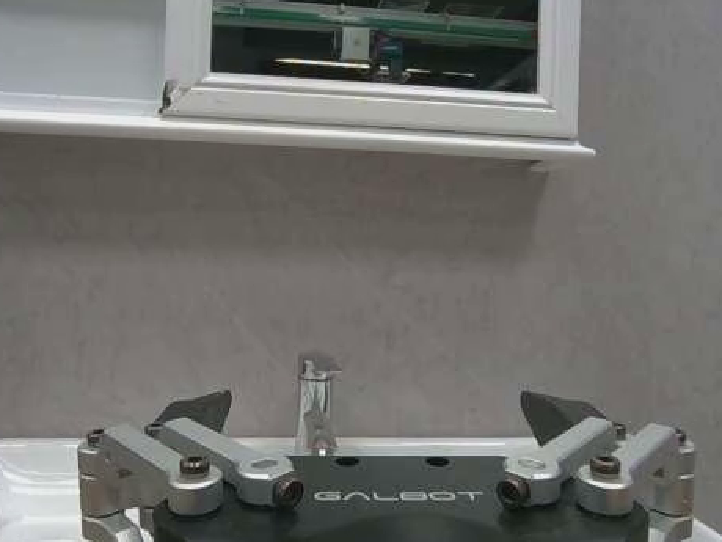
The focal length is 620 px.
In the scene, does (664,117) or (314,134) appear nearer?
(314,134)

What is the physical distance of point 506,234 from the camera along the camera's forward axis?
0.82 metres

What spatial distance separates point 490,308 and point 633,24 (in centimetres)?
44.1

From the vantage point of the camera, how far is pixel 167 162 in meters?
0.75

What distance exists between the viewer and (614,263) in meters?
0.84

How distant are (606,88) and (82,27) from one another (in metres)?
0.69

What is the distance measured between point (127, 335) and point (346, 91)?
1.305 ft

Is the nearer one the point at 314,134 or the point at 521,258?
the point at 314,134

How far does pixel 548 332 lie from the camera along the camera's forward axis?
83.3 cm

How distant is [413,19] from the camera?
71.8cm

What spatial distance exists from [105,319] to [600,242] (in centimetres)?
65.8

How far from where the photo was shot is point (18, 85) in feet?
2.37

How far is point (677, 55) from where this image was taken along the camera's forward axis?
851 millimetres

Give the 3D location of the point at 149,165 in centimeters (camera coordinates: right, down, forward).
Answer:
(-26.3, -13.1, 74.8)

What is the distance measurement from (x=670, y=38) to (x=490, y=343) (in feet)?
1.62

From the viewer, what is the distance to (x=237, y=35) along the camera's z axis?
68.6cm

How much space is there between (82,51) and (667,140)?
0.79 meters

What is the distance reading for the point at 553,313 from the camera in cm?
83.3

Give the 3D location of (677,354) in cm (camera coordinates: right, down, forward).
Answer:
(44.3, 11.7, 86.3)

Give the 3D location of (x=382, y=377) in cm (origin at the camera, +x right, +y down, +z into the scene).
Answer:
(2.7, 13.9, 80.0)
